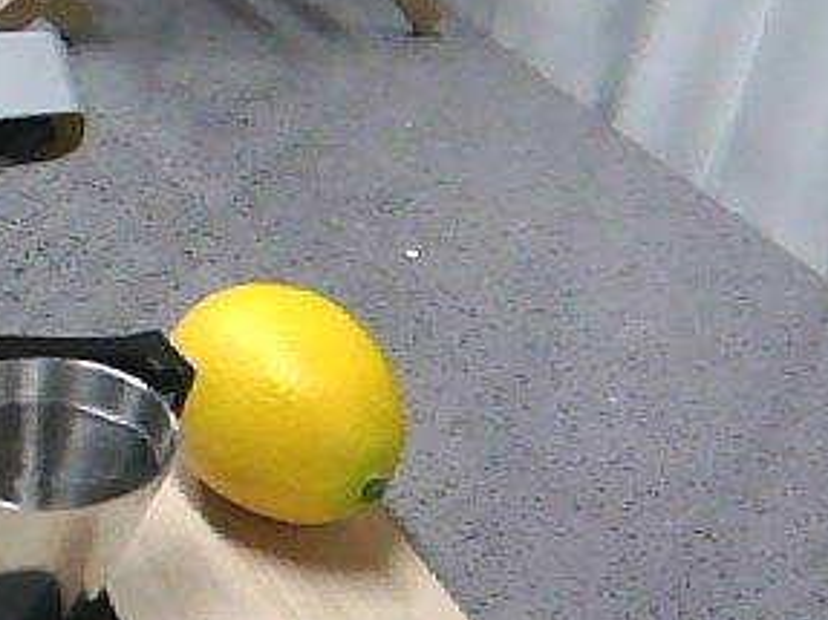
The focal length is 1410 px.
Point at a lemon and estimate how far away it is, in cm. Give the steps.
Location: (289, 419)
Endpoints: (279, 283), (303, 524)
Size in pixels = sqrt((303 - 279)^2 + (524 - 283)^2) = 242 px
Actual size: about 7.3 cm
Distance from the camera = focal length * actual size / size in pixels = 1410 * 7.3 / 242 = 42.5 cm
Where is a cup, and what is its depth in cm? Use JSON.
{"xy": [47, 454], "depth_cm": 28.1}
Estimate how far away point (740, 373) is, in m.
0.627
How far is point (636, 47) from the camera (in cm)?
85.7
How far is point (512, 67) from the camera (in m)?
0.891
